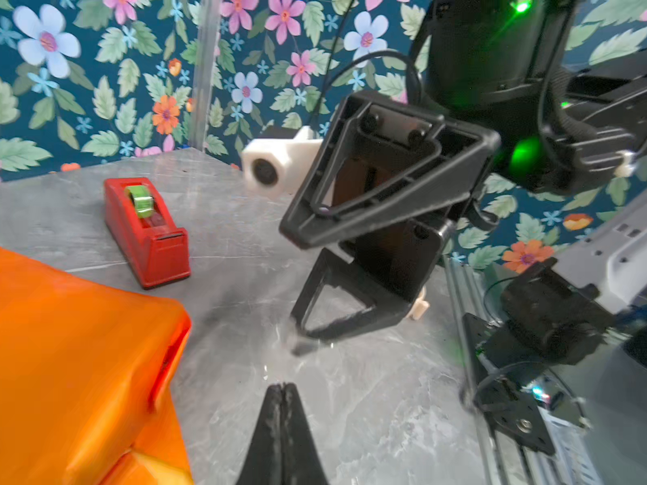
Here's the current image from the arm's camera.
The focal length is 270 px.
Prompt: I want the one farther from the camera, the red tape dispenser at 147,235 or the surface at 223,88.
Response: The surface at 223,88.

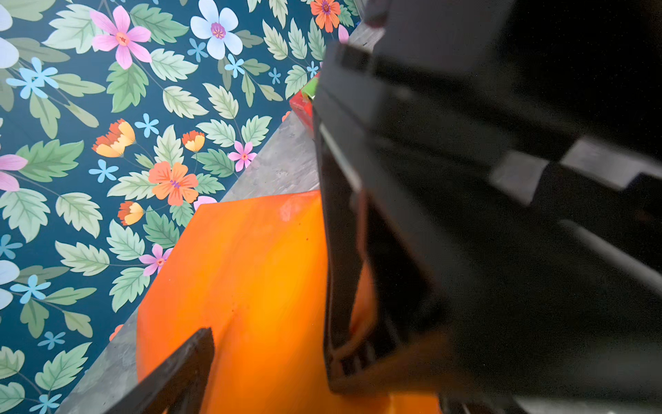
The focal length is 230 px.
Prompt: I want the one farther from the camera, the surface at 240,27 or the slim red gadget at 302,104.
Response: The surface at 240,27.

